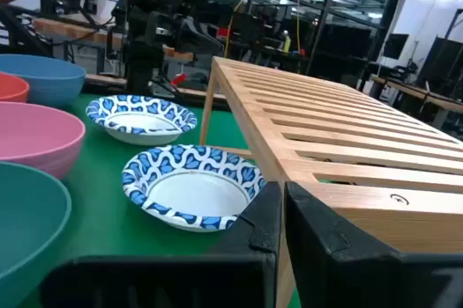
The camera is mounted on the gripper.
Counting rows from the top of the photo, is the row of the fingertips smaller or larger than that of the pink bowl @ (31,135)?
larger
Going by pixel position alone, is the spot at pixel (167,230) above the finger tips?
no
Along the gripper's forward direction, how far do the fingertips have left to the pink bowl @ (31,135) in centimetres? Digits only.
26.5
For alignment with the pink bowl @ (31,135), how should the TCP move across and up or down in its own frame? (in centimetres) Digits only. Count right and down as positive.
-31.4, 5.6
